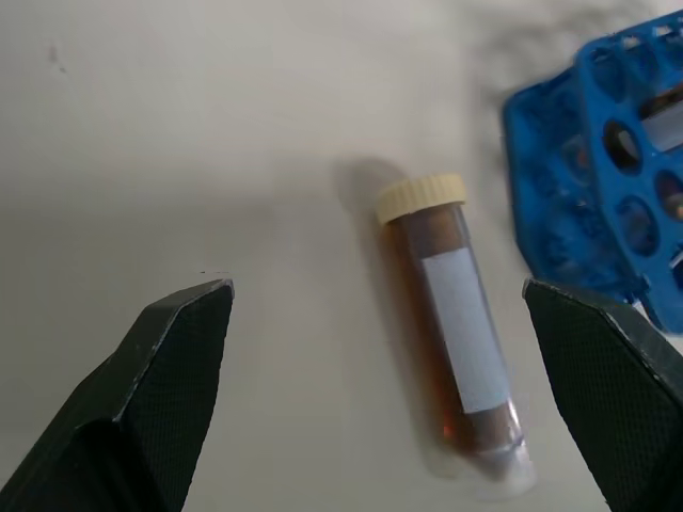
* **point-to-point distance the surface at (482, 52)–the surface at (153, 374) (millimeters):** 246
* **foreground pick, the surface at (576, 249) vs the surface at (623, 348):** surface at (623, 348)
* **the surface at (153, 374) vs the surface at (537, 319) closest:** surface at (153, 374)
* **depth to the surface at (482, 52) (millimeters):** 238
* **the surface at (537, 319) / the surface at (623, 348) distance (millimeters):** 30
